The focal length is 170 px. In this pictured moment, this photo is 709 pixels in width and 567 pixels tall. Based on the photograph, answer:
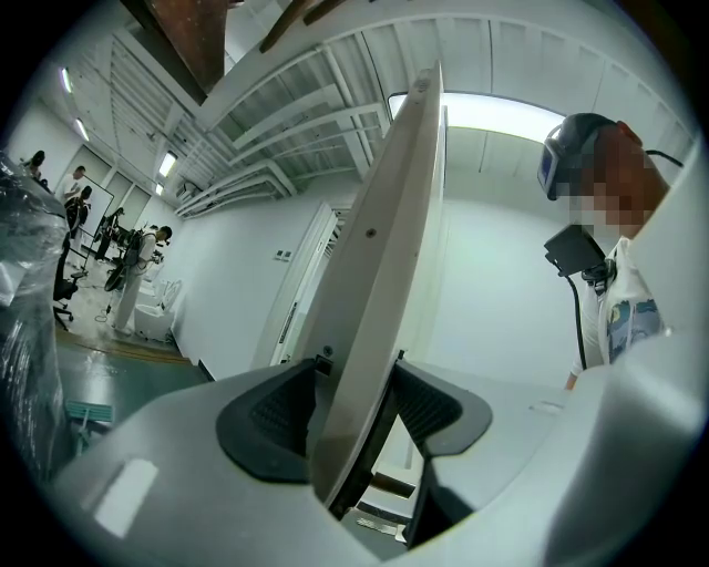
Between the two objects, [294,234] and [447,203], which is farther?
[294,234]

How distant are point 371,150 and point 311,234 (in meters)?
0.885

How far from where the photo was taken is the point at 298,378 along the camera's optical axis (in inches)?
3.25

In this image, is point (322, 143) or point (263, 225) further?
point (263, 225)

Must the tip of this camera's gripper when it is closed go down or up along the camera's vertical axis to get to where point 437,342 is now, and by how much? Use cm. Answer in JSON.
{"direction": "down", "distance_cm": 25.9}

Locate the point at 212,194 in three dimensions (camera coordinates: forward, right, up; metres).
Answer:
(2.232, -2.543, 1.552)

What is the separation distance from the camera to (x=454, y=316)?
2.585 feet

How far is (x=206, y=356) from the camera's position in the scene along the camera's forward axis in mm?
1410

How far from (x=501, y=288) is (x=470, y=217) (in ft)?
1.628

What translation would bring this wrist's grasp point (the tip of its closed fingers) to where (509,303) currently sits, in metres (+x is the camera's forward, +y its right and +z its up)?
(0.605, 0.824, -0.069)

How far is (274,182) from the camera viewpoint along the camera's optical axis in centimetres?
158.2

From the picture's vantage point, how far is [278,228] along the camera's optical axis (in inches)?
65.42

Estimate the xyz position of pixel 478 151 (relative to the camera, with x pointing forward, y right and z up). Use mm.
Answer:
(899, 925, 986)

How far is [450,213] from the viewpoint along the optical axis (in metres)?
0.981

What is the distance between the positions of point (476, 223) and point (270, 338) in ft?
5.691

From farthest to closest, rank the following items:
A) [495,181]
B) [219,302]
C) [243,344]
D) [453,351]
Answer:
[219,302], [243,344], [495,181], [453,351]

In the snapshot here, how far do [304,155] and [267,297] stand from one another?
5.072 feet

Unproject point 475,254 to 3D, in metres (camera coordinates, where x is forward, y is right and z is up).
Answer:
(0.854, 0.708, 0.161)

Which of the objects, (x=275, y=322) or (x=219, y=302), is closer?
(x=275, y=322)

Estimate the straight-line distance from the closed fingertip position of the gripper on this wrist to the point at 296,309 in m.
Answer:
1.308

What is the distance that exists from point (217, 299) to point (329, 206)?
164.2 cm

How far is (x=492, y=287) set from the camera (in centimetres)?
77.1

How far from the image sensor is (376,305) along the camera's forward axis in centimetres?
9.4

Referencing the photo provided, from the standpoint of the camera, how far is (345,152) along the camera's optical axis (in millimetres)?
1377

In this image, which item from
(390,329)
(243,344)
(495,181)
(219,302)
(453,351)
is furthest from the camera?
(219,302)

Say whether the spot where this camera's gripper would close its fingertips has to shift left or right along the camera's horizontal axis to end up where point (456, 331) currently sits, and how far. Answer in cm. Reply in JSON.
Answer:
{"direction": "right", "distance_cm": 51.2}
